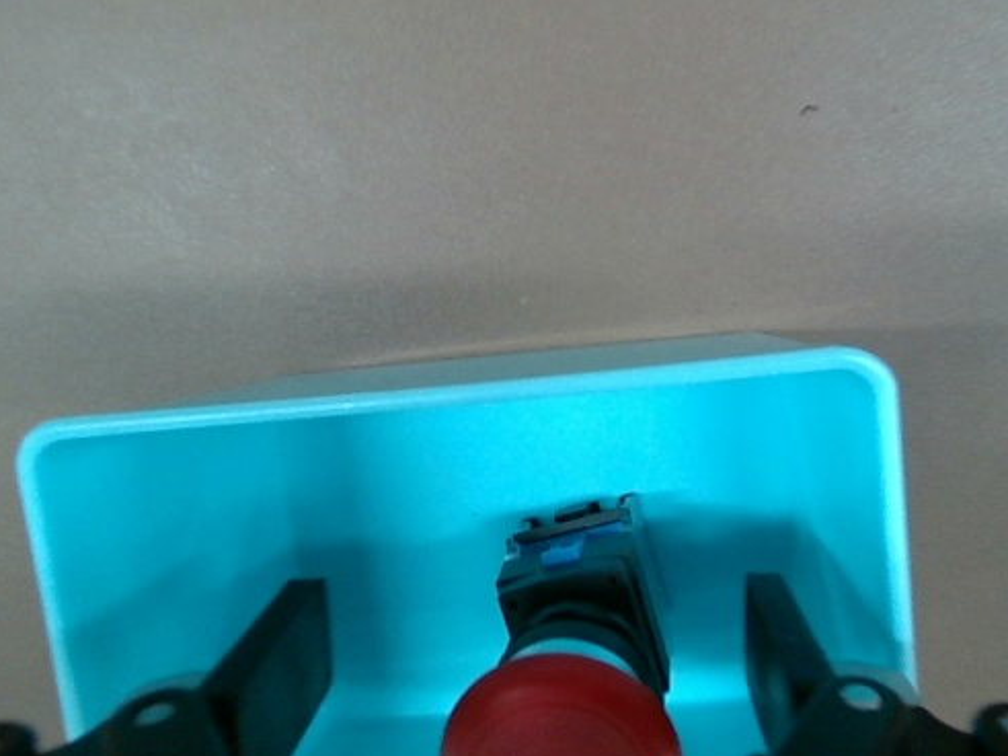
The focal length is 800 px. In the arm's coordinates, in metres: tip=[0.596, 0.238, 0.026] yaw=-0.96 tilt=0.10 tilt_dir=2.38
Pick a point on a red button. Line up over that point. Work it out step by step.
Red button: pixel (549, 717)
Spot straight below the gripper: (539, 601)
Gap right in the image ≈ 0.009 m
Gap up in the image ≈ 0.004 m
Image right, in the arm's axes = (cos(yaw), sin(yaw)) = (cos(-0.96), sin(-0.96)) = (0.574, -0.819)
Image up, in the arm's axes = (-sin(yaw), cos(yaw)) = (0.819, 0.574)
Move = gap right · image right + gap up · image up = 0.009 · (0.574, -0.819) + 0.004 · (0.819, 0.574) = (0.008, -0.005) m
Target = tip + move = (0.596, 0.238) + (0.008, -0.005) = (0.604, 0.233) m
Distance to move = √(0.008² + (-0.005)²) = 0.009 m
Lined up to begin with (within 0.02 m)? 0.009 < 0.02, so yes
